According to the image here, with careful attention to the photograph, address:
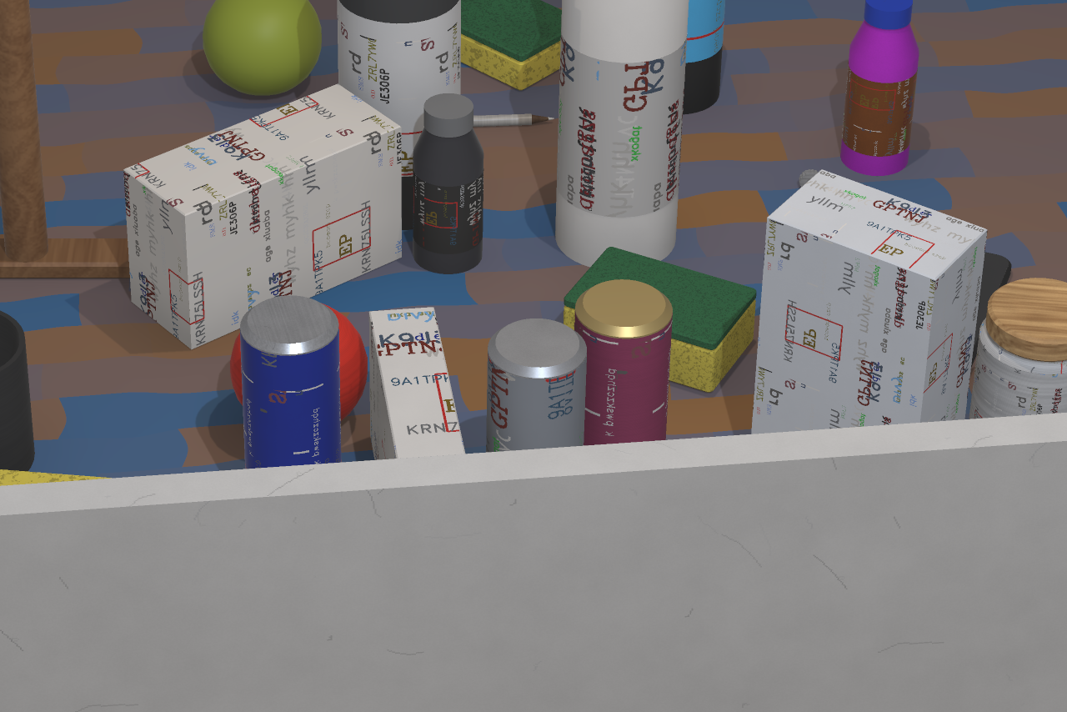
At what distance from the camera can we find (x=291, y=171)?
6.501ft

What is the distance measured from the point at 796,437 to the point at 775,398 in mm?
413

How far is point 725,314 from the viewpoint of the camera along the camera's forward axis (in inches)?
77.69

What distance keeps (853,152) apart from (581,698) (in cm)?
75.4

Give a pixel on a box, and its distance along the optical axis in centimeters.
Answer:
[864, 310], 178.7 centimeters

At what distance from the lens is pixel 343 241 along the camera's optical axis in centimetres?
203.9

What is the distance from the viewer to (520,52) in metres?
2.229

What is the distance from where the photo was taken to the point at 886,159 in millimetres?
2162

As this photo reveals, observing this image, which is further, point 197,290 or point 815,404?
point 197,290

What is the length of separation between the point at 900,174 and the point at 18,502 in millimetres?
916

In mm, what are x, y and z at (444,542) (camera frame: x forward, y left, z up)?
(1430, 38, -80)

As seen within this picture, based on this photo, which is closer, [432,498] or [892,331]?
[432,498]

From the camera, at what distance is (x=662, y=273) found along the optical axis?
2.007m

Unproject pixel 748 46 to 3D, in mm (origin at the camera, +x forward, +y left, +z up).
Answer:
(2300, -148, 213)

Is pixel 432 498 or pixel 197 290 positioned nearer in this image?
pixel 432 498

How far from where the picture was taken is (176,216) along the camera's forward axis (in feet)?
6.395

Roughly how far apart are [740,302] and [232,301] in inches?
11.96

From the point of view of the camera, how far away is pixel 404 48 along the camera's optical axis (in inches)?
79.89
